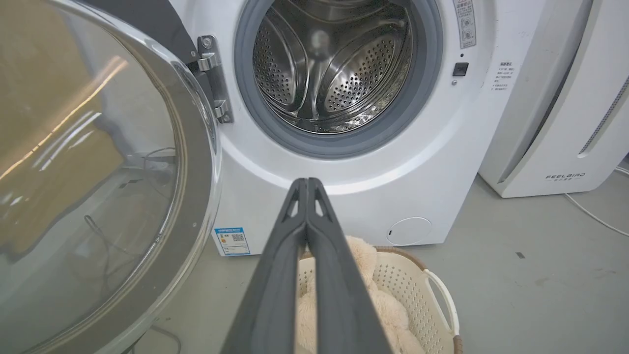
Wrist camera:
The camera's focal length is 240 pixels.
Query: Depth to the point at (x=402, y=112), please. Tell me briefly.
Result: The distance between the lens and the point at (x=402, y=112) is 44.0 cm.
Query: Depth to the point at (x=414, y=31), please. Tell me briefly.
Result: The distance between the lens and the point at (x=414, y=31) is 36.9 cm.
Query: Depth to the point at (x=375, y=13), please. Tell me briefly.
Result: The distance between the lens and the point at (x=375, y=13) is 53.5 cm.
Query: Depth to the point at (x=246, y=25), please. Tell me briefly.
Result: The distance between the lens and the point at (x=246, y=25) is 35.0 cm.
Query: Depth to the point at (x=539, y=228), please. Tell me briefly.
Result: The distance between the lens and the point at (x=539, y=228) is 69.5 cm.
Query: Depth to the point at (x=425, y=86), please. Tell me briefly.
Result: The distance between the lens and the point at (x=425, y=86) is 40.7 cm.
